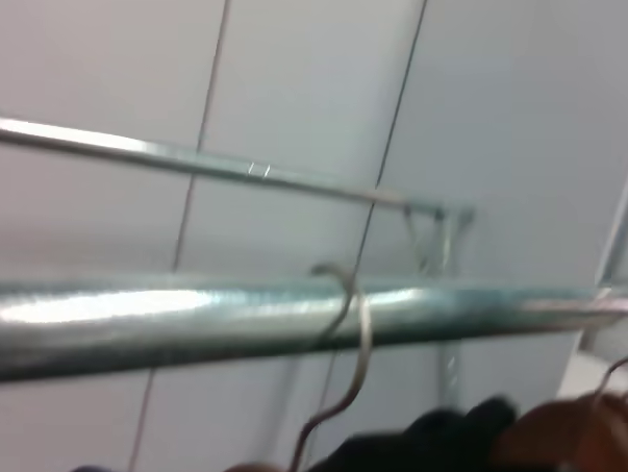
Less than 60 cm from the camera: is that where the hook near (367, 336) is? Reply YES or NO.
YES
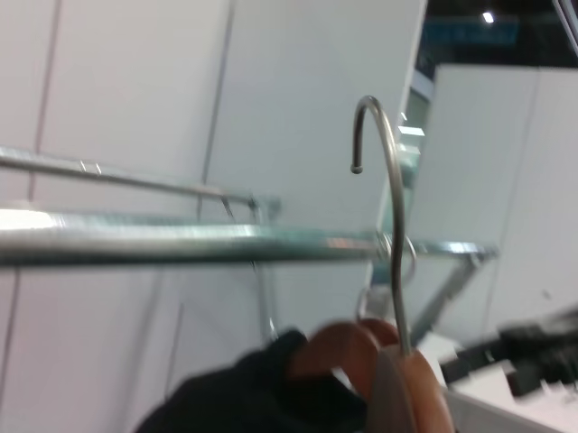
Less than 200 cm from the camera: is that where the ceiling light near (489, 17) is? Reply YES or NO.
NO
